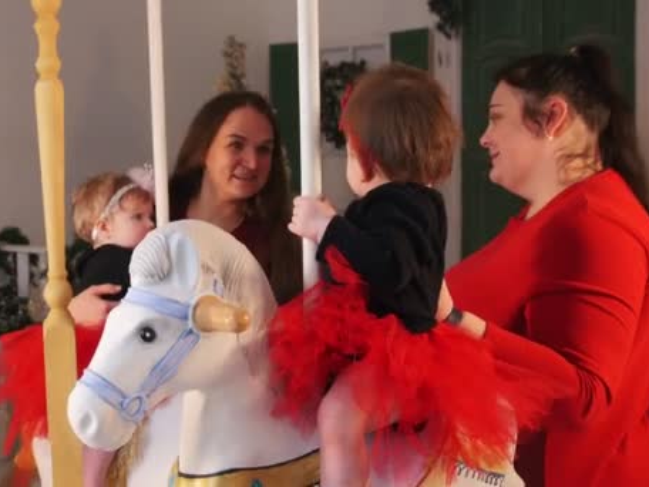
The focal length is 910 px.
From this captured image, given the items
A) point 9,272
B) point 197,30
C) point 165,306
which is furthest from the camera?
point 197,30

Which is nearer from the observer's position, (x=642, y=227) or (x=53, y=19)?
(x=53, y=19)

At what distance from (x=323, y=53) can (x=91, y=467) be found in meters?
4.15

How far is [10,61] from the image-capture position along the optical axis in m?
3.69

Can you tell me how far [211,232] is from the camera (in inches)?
35.0

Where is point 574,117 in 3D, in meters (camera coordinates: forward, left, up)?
(1.34, -0.37, 0.18)

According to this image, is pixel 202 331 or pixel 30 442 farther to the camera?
pixel 30 442

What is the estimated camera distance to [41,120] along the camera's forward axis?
911 millimetres

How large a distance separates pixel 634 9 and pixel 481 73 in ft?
2.49

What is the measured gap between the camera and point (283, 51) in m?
5.01

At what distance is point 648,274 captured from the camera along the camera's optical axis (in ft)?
4.39

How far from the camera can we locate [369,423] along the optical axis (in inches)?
36.2

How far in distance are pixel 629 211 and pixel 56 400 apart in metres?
0.84

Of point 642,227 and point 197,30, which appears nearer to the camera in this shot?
point 642,227

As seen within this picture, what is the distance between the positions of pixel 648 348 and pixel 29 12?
124 inches

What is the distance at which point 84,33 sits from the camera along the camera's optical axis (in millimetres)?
4030

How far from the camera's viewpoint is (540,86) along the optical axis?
1330mm

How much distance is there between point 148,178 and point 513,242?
58cm

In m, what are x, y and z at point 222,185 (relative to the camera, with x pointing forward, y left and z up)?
(1.43, 0.16, 0.09)

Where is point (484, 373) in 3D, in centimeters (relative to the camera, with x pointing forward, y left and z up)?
(96, -17, -14)

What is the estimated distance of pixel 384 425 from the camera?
93 cm

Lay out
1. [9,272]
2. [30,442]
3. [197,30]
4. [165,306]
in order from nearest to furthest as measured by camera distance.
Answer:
[165,306] < [30,442] < [9,272] < [197,30]

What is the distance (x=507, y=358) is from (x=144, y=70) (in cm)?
356
